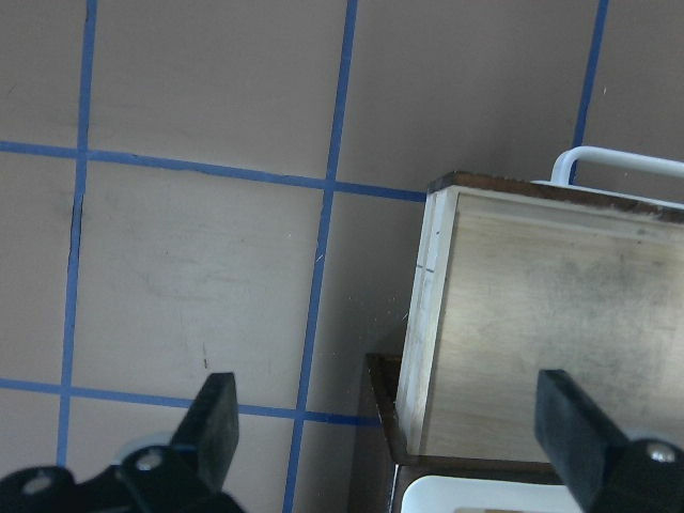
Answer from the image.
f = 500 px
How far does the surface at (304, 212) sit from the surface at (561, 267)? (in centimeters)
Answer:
Around 24.1 cm
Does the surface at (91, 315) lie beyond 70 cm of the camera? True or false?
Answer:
False
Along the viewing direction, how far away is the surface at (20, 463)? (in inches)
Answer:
Around 20.2 in
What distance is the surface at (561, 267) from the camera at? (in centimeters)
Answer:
Around 39.2 cm
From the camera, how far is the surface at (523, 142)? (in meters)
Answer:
Around 0.498 m
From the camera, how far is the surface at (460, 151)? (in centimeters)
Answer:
Around 49.6 cm
